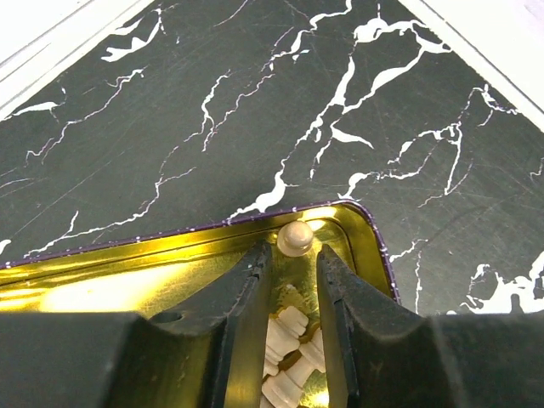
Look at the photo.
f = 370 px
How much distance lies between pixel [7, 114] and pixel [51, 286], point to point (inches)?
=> Approximately 3.4 inches.
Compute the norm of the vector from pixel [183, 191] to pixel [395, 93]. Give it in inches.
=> Approximately 4.8 inches.
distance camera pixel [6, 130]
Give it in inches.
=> Approximately 7.2 inches.
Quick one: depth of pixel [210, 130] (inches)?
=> Approximately 7.3 inches.
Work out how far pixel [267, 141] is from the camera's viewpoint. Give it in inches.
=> Approximately 7.3 inches.
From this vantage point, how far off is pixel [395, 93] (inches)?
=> Approximately 7.6 inches.
